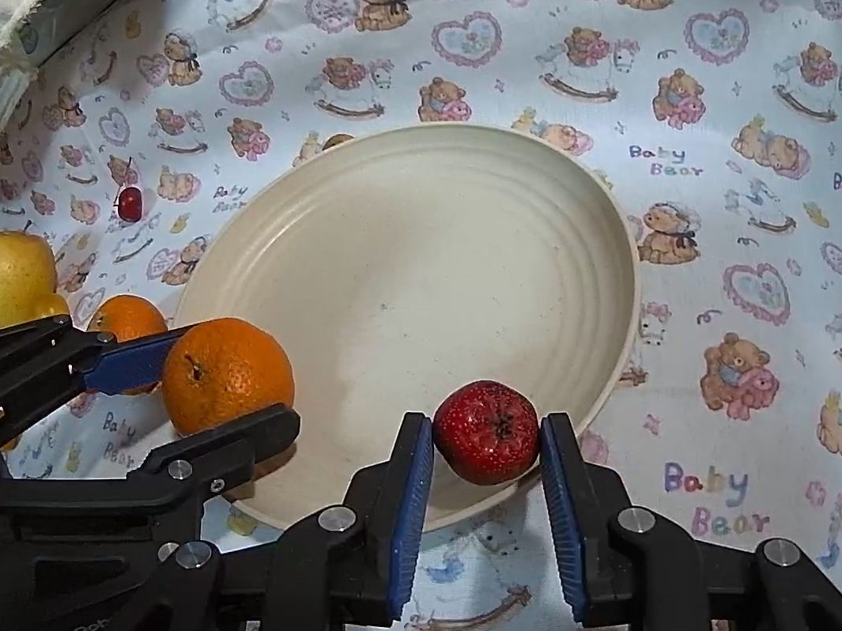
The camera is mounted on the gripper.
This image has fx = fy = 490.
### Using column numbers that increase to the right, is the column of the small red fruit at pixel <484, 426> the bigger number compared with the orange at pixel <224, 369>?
yes

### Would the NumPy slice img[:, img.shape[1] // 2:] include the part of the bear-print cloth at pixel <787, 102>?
yes

